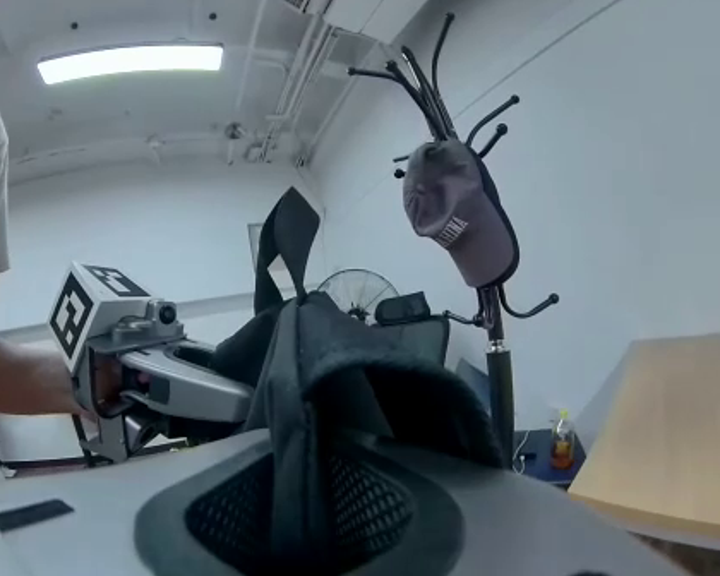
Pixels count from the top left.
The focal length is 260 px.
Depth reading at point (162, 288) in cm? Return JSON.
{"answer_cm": 198}
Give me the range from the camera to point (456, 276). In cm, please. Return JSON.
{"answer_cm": 166}
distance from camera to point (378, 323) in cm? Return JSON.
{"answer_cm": 166}
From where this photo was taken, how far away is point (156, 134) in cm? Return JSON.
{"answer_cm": 180}
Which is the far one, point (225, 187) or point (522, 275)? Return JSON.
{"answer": "point (225, 187)"}
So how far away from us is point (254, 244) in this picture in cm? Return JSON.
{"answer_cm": 256}
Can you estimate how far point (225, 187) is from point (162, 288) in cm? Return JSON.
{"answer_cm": 127}
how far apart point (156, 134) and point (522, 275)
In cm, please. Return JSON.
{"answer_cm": 311}
